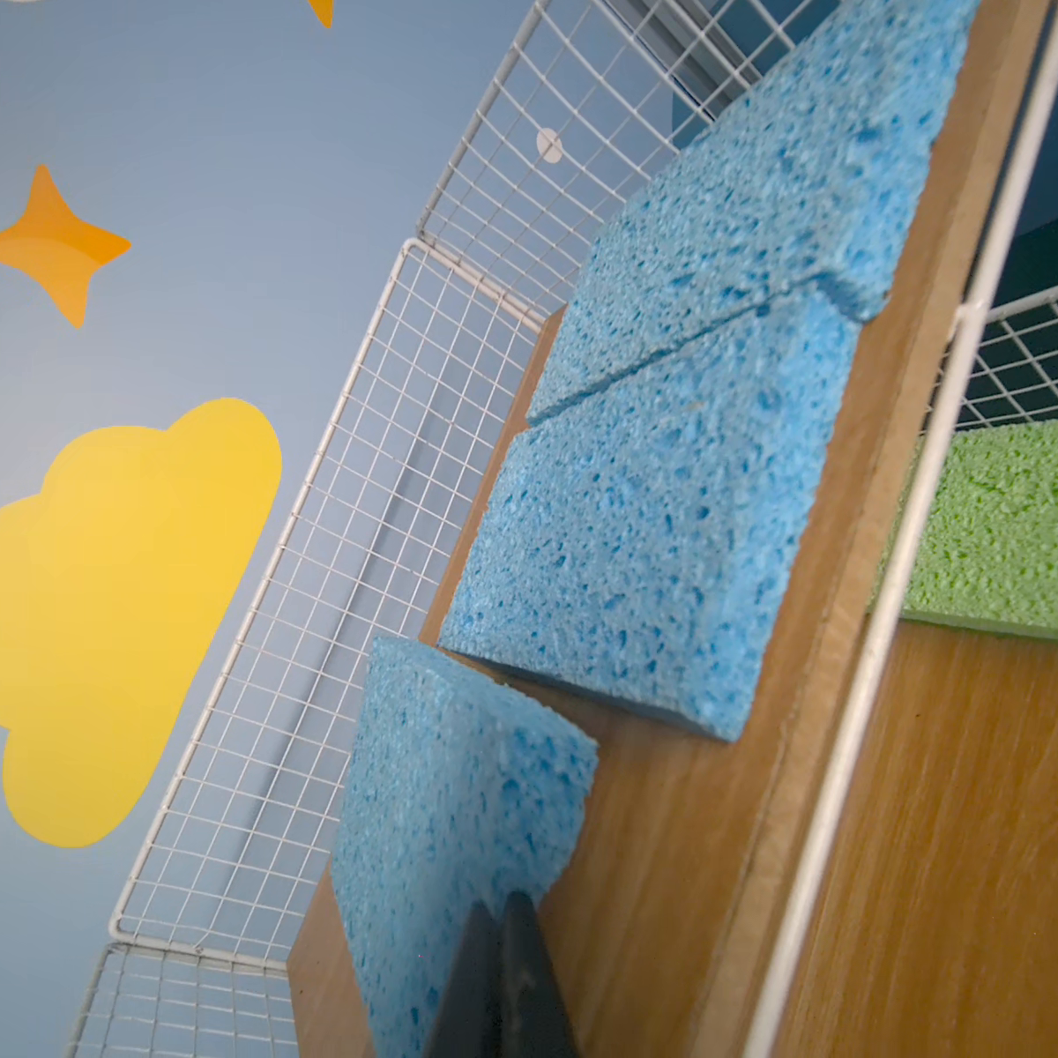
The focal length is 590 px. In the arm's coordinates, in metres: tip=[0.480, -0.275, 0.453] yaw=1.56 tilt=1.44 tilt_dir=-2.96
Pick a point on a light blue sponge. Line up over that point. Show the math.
Light blue sponge: at (786, 204)
Spot straight below the gripper: (606, 968)
Gap right in the picture ≈ 0.098 m
Gap up in the picture ≈ 0.100 m
Picture right, in the arm's axes = (cos(yaw), sin(yaw)) = (cos(1.56), sin(1.56)) = (0.011, 1.000)
Picture up, in the arm's axes = (-sin(yaw), cos(yaw)) = (-1.000, 0.011)
Move = gap right × picture right + gap up × picture up = 0.098 × (0.011, 1.000) + 0.100 × (-1.000, 0.011) = (-0.099, 0.099) m
New position = tip + move = (0.480, -0.275) + (-0.099, 0.099) = (0.381, -0.176) m
Length of the move = √((-0.099)² + 0.099²) = 0.140 m
Lined up before the move (within 0.02 m)? 0.140 ≥ 0.02, so no
